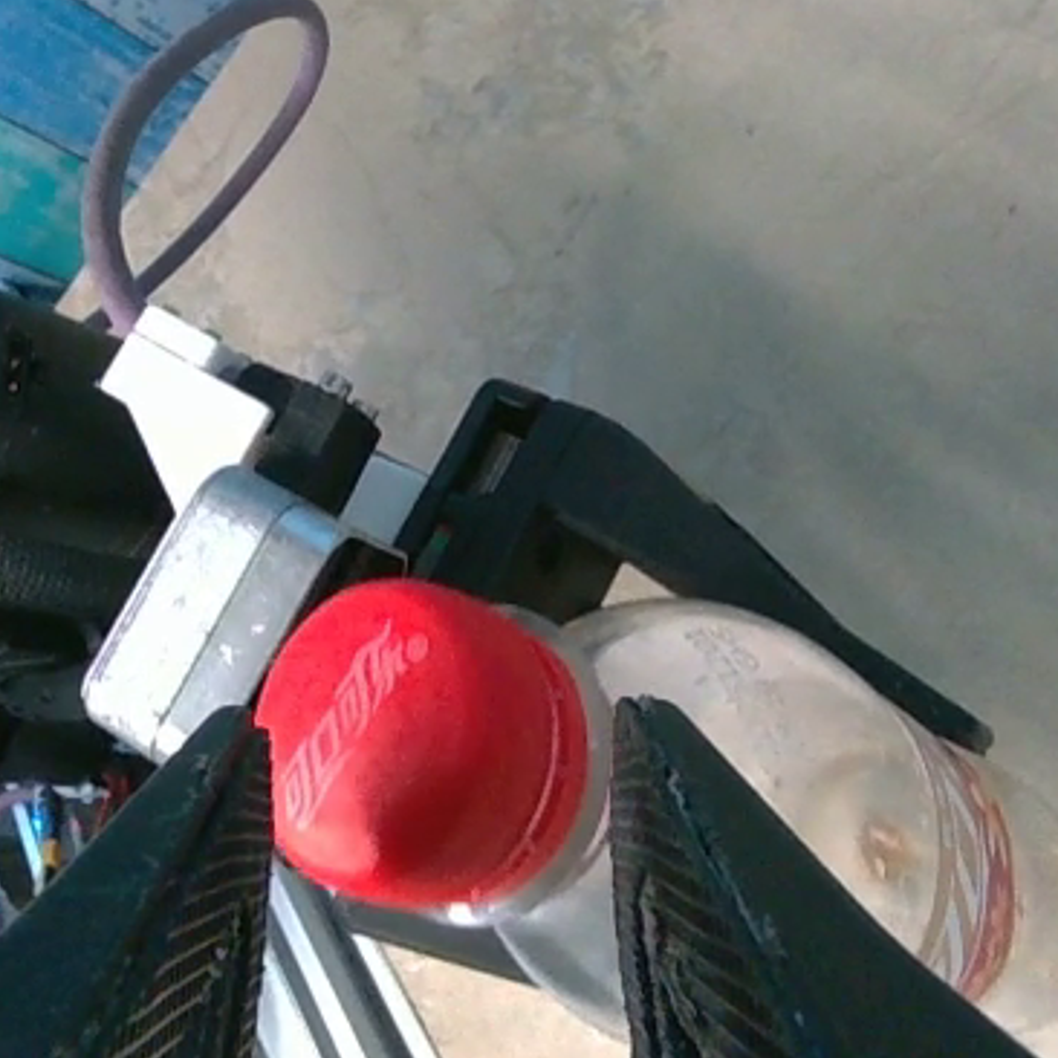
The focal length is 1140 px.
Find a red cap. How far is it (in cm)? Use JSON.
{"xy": [420, 715], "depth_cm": 10.6}
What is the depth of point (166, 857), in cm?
6.7
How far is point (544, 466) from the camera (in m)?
0.206
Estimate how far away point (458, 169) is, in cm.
48.5
